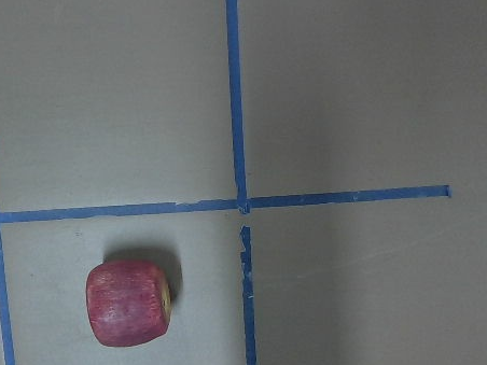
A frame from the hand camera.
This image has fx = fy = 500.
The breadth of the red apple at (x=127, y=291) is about 7 centimeters.
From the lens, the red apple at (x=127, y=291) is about 42 centimeters away.
